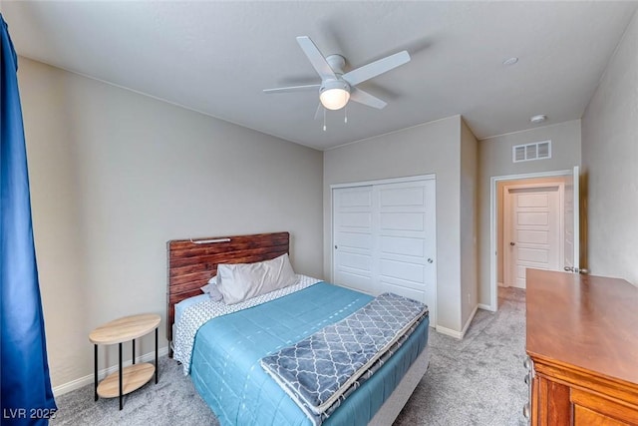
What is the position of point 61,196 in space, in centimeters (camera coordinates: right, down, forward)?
(-210, -14, 194)

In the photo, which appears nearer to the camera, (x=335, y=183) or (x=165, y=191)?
(x=165, y=191)

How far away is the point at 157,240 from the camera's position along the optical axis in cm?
242

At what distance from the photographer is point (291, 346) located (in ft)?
5.00

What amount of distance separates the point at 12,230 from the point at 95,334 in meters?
1.03

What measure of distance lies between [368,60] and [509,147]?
115 inches

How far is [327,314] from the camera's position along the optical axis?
2.11 meters

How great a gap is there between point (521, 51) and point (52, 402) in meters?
3.82

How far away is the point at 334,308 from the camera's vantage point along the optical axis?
2.23 meters

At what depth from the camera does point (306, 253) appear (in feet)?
13.2

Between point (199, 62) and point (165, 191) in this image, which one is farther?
point (165, 191)

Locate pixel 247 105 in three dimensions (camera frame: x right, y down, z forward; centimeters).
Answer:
(-76, -115, 255)

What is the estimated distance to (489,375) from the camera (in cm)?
219

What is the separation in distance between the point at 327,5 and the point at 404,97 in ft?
4.34

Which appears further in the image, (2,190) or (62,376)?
(62,376)

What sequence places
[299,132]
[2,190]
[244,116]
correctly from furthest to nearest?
[299,132] → [244,116] → [2,190]

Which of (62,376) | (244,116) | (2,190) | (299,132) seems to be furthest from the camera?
(299,132)

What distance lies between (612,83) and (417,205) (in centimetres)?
189

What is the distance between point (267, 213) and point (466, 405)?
112 inches

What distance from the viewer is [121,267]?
2.22 meters

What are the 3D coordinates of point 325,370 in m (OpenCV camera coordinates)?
(0.04, 0.85, 1.29)

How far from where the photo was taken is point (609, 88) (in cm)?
181

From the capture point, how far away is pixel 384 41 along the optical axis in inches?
62.9
